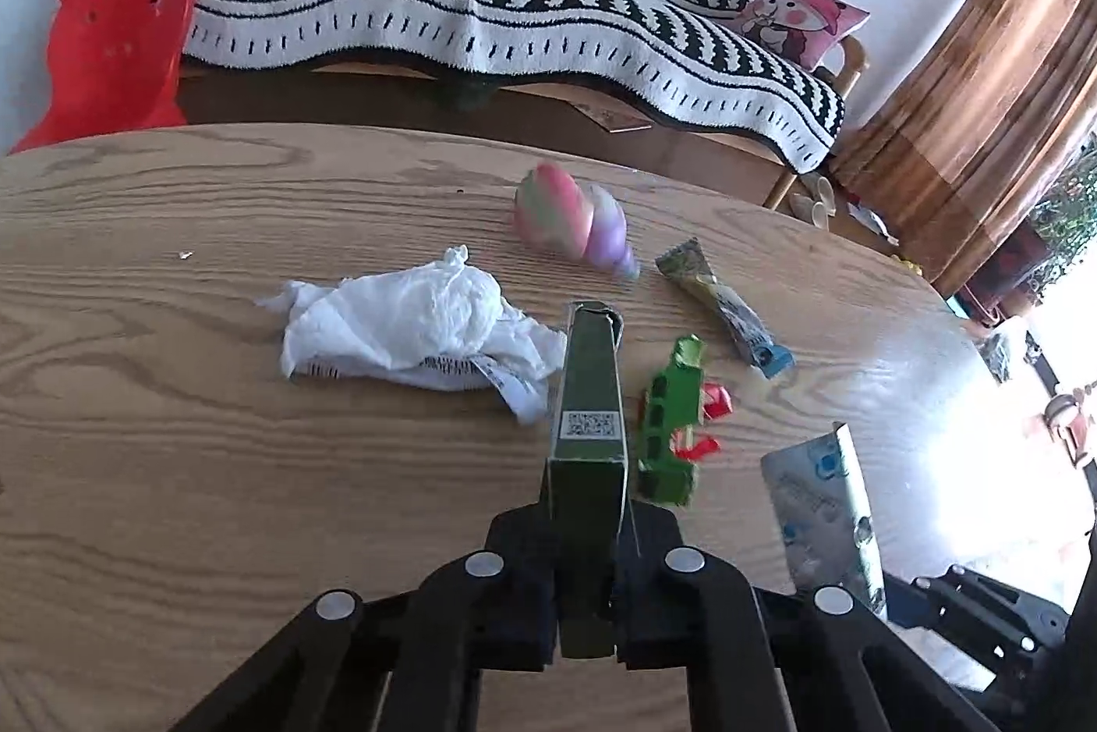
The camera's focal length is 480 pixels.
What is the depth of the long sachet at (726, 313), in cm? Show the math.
Actual span ~ 9.9 cm
Edge pixels: (672, 248), (777, 375)
Span in pixels = sqrt((777 - 672)**2 + (375 - 248)**2) = 165 px
Depth = focal length * actual span / span in pixels = 480 * 9.9 / 165 = 28.8 cm
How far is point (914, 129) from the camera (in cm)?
160.4
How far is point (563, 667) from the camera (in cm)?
14.7
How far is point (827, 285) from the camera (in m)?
0.381
